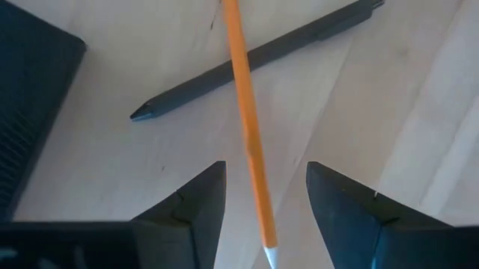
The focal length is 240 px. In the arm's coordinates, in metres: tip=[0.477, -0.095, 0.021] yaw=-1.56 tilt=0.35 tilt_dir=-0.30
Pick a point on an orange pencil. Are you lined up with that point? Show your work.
Orange pencil: at (245, 93)
Spot straight below the gripper: (252, 165)
Offset right in the picture ~ -0.005 m
Offset up in the picture ~ 0.040 m
Picture right, in the arm's axes = (cos(yaw), sin(yaw)) = (cos(-1.56), sin(-1.56)) = (0.011, -1.000)
Picture up, in the arm's axes = (-sin(yaw), cos(yaw)) = (1.000, 0.011)
Move = offset right * picture right + offset up * picture up = -0.005 * (0.011, -1.000) + 0.040 * (1.000, 0.011) = (0.040, 0.005) m
Target = tip + move = (0.477, -0.095) + (0.040, 0.005) = (0.517, -0.090) m
Distance to move = sqrt(0.040**2 + 0.005**2) = 0.040 m
Lined up (within 0.02 m)? 0.040 >= 0.02, so no
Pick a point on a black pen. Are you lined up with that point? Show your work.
Black pen: at (355, 13)
Spot straight below the gripper: (252, 165)
Offset right in the picture ~ 0.054 m
Offset up in the picture ~ 0.083 m
Picture right, in the arm's axes = (cos(yaw), sin(yaw)) = (cos(-1.56), sin(-1.56)) = (0.011, -1.000)
Picture up, in the arm's axes = (-sin(yaw), cos(yaw)) = (1.000, 0.011)
Move = offset right * picture right + offset up * picture up = 0.054 * (0.011, -1.000) + 0.083 * (1.000, 0.011) = (0.084, -0.053) m
Target = tip + move = (0.477, -0.095) + (0.084, -0.053) = (0.561, -0.148) m
Distance to move = sqrt(0.084**2 + (-0.053)**2) = 0.099 m
Lined up (within 0.02 m)? 0.099 >= 0.02, so no
